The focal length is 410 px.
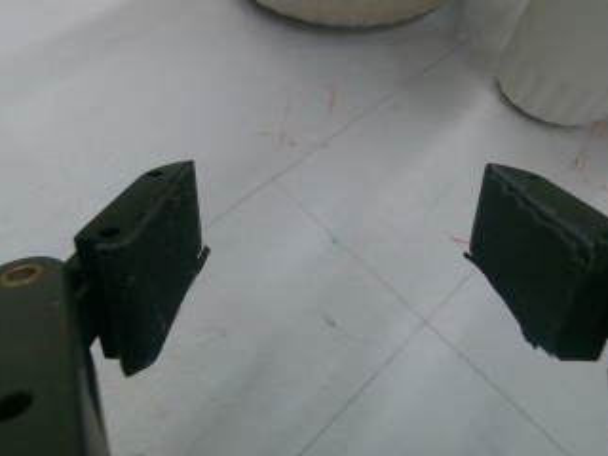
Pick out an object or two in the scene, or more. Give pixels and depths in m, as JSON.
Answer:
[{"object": "white cup", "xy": [588, 57], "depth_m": 0.172}]

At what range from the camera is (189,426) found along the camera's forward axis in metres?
0.140

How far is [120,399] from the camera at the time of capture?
0.144m

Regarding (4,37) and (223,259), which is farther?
(4,37)

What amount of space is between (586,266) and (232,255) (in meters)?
0.129

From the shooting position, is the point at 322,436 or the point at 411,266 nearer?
the point at 322,436

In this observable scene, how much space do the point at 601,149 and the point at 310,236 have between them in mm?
155

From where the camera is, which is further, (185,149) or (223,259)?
(185,149)

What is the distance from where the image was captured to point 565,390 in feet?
0.480

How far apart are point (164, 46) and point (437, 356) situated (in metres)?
0.219

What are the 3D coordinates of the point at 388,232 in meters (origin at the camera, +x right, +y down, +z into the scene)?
(0.037, 0.002, 0.179)

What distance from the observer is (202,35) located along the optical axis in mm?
245

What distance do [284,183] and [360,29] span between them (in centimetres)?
12.3

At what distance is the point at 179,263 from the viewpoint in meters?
0.098

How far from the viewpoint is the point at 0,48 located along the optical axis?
0.236m

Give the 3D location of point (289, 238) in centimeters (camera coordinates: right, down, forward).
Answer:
(-0.6, 0.4, 17.7)

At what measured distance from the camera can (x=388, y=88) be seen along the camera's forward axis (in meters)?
0.224

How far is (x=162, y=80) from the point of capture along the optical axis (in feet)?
0.738
